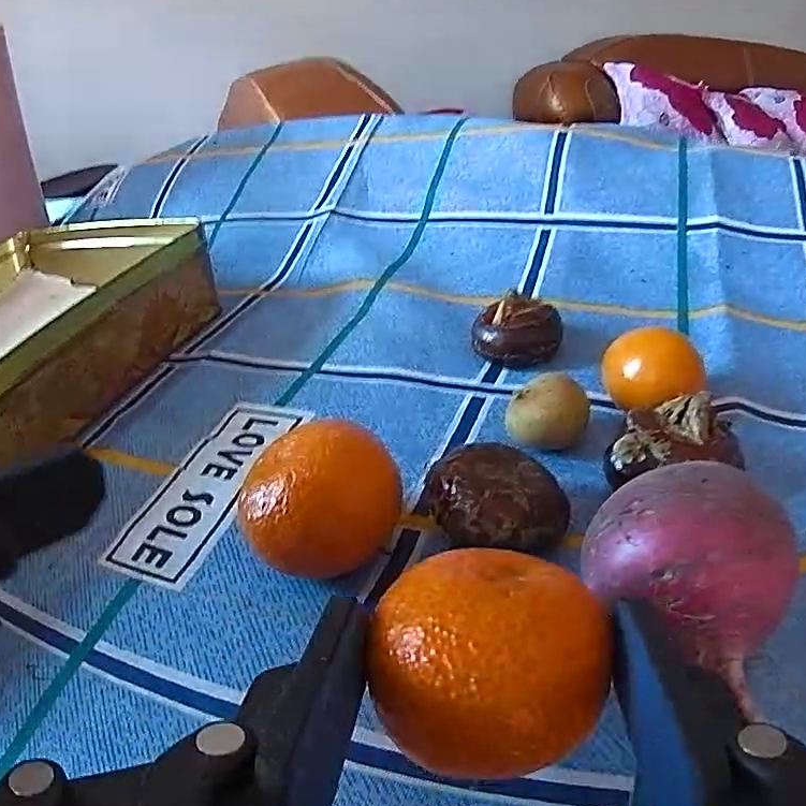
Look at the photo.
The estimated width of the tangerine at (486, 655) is 1.6 inches.
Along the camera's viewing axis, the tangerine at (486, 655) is 4.0 inches out.
